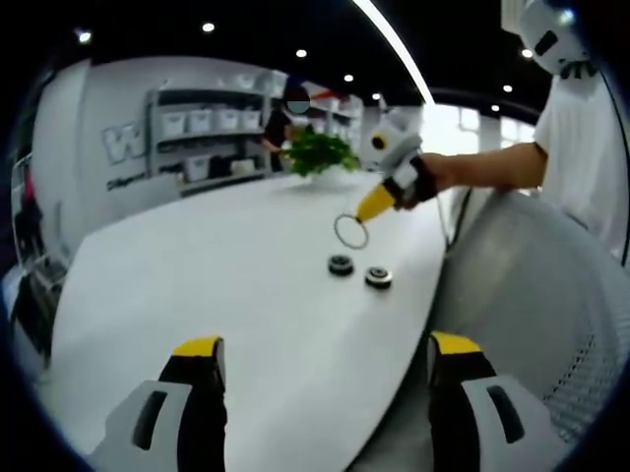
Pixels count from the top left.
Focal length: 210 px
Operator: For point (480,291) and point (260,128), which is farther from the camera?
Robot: point (260,128)
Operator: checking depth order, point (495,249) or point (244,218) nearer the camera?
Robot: It looks like point (495,249) is nearer.
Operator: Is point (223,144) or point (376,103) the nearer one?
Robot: Point (223,144) is nearer the lens.
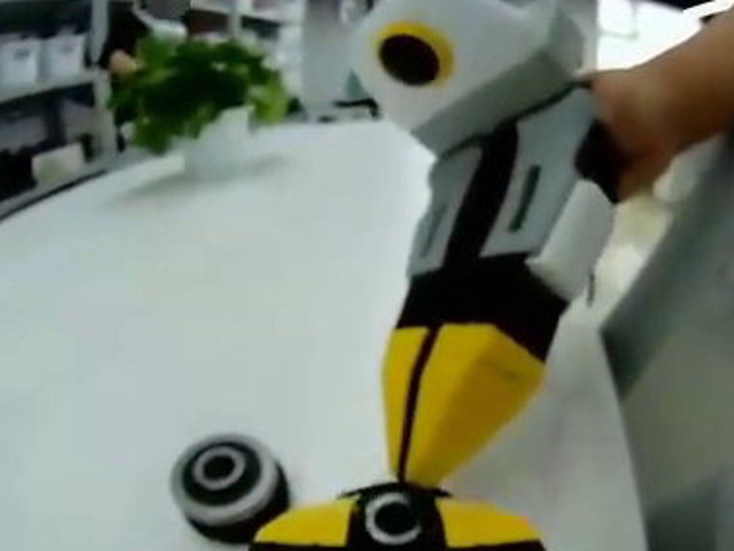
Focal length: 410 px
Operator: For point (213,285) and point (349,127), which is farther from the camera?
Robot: point (349,127)
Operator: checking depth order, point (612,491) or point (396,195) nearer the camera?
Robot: It looks like point (612,491) is nearer.
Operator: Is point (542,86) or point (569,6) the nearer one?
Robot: Point (542,86) is nearer the lens.
